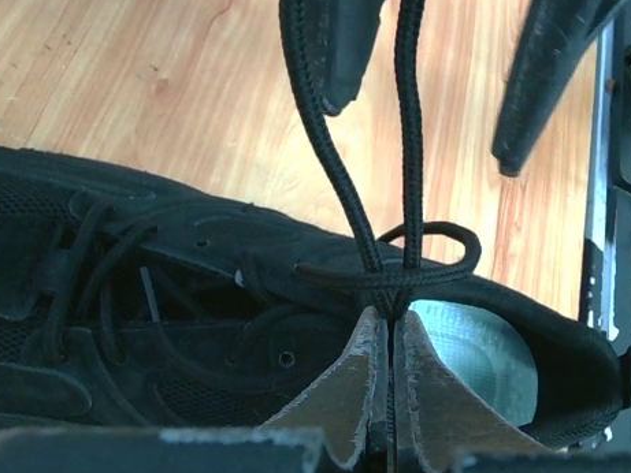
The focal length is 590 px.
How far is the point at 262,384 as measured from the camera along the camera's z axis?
0.167 metres

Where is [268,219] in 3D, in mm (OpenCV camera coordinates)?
(-15, -6, 201)

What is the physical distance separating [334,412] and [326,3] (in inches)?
2.64

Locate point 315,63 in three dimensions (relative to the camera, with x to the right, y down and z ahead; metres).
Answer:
(0.000, -0.031, 0.109)

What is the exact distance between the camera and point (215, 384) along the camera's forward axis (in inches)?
6.59

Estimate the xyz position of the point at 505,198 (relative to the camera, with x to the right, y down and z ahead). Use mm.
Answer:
(114, -23, 343)

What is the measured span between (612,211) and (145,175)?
30.8cm

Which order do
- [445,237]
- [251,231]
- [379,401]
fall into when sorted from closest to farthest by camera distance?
[379,401] < [251,231] < [445,237]

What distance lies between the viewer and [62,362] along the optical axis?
6.66 inches

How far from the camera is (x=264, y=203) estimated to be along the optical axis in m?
0.284

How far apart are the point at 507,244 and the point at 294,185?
131mm

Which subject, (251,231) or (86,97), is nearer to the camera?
(251,231)

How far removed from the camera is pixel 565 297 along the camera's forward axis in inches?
13.43

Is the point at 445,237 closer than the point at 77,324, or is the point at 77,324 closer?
the point at 77,324

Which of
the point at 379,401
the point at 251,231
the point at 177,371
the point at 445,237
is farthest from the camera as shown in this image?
the point at 445,237

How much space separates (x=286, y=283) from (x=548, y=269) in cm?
22.6

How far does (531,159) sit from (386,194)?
4.48 inches

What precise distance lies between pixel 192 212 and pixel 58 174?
0.043m

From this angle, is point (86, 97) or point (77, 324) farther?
point (86, 97)

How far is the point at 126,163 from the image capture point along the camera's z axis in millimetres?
266

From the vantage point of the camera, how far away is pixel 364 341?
0.116 metres

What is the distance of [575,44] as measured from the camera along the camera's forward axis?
0.281 ft

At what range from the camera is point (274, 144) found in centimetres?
29.5
